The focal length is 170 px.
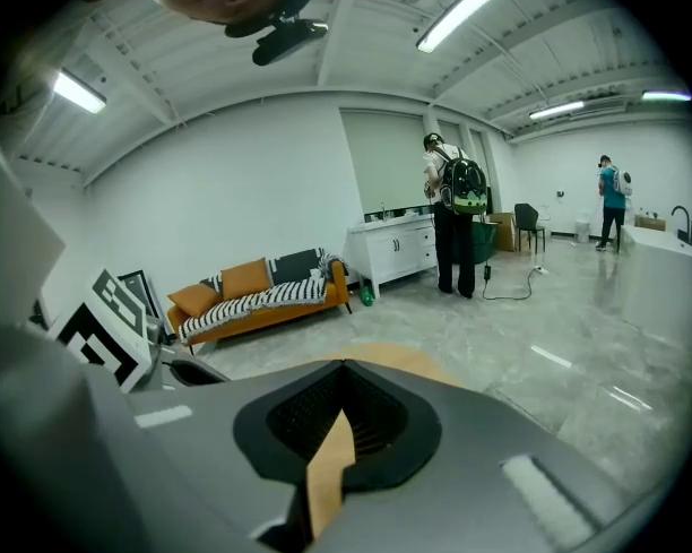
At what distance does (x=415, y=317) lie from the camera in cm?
128.6

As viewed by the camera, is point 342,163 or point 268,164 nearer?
point 268,164

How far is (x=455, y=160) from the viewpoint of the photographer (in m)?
1.038

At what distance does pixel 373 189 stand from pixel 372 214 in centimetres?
34.0

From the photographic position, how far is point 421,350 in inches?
36.96

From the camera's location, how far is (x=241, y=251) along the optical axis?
1.739m

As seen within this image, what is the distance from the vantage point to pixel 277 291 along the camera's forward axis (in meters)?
1.439

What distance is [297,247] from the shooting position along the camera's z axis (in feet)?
6.241

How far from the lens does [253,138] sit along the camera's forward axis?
1511mm

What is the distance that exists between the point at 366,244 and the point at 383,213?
707mm

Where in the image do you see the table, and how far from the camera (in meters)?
(388, 355), 0.413 meters

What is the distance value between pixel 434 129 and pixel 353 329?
3.210 meters

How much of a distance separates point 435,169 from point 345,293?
1.275m

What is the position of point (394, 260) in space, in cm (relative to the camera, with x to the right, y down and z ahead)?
(50.7, -16.7, 176.1)

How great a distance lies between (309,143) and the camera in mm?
1692

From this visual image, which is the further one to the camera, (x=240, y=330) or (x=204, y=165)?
(x=204, y=165)

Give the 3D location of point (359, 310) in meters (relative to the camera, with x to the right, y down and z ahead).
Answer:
(0.125, 0.325, 1.614)

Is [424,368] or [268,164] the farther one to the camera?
[268,164]
